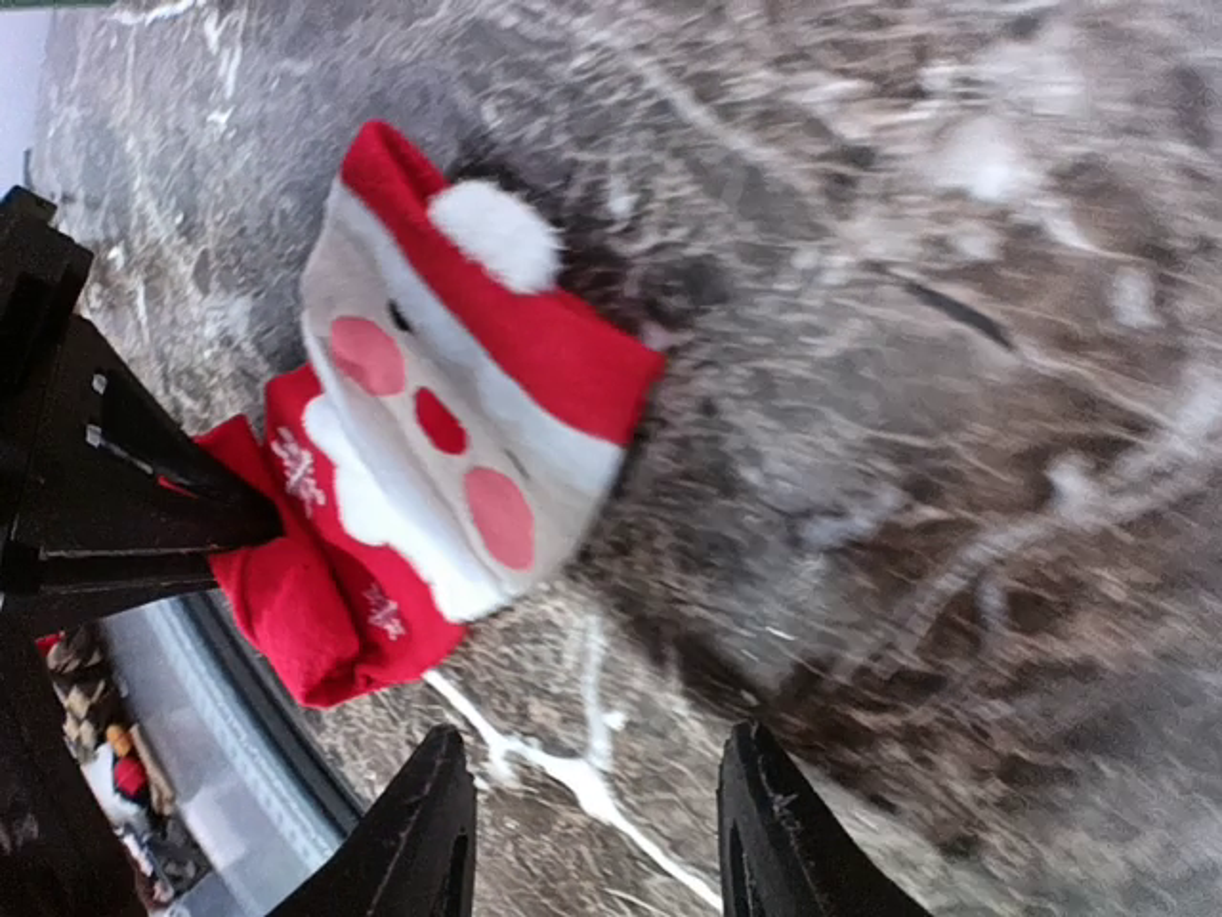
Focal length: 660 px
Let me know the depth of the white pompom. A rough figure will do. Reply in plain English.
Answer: The depth is 0.10 meters.
